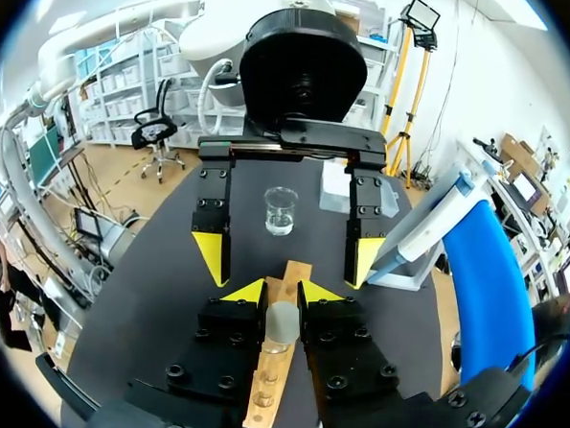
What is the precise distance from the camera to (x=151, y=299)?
0.946ft

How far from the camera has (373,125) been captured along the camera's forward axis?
1776mm

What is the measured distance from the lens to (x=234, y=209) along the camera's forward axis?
1.555 feet

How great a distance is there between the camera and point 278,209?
36.9 centimetres

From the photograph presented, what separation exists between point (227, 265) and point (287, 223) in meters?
0.285

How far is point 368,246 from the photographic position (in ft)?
0.405

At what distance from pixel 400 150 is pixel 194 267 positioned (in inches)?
76.38

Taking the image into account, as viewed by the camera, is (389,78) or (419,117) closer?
(389,78)

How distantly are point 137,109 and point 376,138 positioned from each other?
283.5cm

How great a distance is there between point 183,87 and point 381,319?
245.3 cm

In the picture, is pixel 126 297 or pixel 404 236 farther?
pixel 126 297

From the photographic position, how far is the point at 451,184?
0.590ft

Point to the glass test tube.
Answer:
[283, 327]

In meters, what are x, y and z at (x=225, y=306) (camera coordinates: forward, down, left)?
(0.082, 0.042, 0.027)

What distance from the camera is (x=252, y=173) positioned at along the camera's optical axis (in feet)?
1.929

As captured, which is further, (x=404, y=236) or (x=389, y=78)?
(x=389, y=78)

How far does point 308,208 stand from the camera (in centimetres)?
49.6

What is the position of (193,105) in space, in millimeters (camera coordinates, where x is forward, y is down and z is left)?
(1691, -1099, 927)
